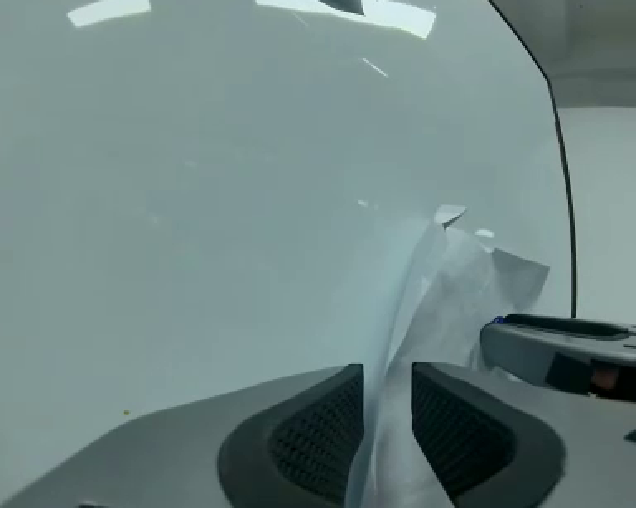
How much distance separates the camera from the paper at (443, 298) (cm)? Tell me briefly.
13.1 cm.
